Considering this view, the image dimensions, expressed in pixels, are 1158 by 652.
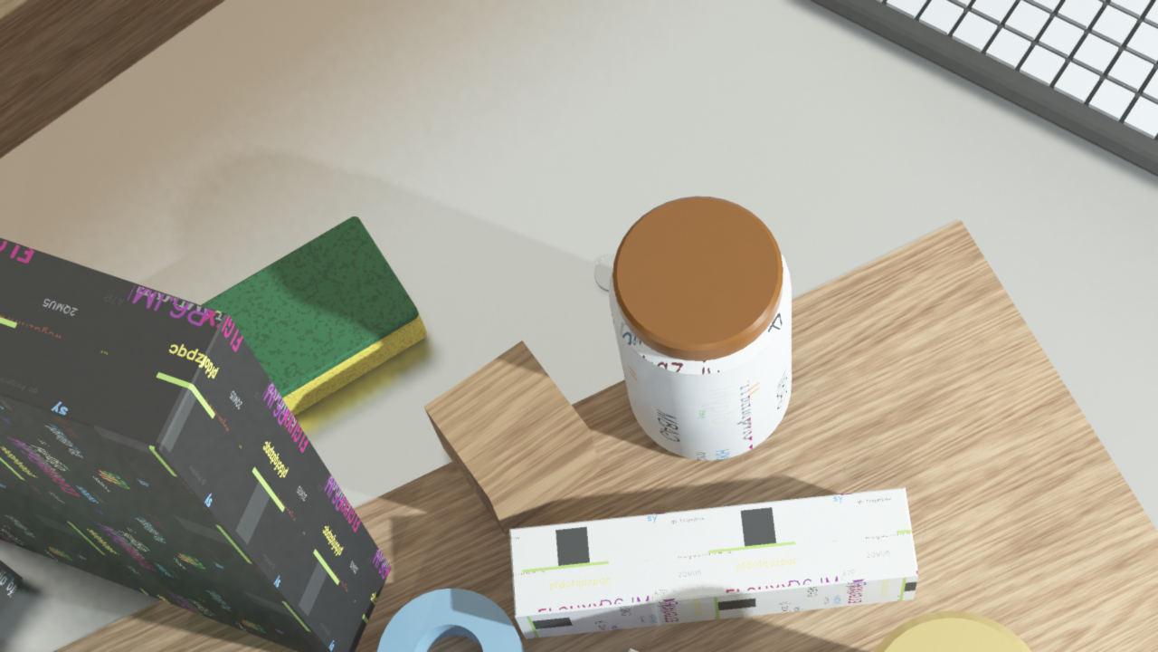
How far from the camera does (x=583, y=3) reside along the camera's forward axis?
3.418 feet

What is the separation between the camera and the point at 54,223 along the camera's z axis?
3.348 ft

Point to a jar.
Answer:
(703, 326)

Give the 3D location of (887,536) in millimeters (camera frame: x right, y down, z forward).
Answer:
(135, 92, 869)

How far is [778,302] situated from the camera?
0.824 m

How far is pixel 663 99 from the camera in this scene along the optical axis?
1.014 meters

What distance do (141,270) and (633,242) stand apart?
0.977 feet

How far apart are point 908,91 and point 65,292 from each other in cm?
48.8

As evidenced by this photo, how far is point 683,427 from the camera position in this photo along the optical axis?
2.925 feet

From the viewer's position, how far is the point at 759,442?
0.925 metres

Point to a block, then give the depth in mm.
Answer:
(514, 436), 889 mm

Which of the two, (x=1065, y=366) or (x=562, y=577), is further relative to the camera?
(x=1065, y=366)

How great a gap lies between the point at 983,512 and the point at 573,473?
189mm

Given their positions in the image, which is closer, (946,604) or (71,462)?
(71,462)

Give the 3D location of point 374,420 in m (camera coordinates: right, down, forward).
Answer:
(-0.099, 0.046, 0.959)

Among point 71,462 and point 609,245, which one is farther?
point 609,245

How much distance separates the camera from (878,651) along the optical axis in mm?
780

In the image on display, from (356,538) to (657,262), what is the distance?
0.179 metres

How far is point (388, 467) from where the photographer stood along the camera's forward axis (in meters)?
0.948
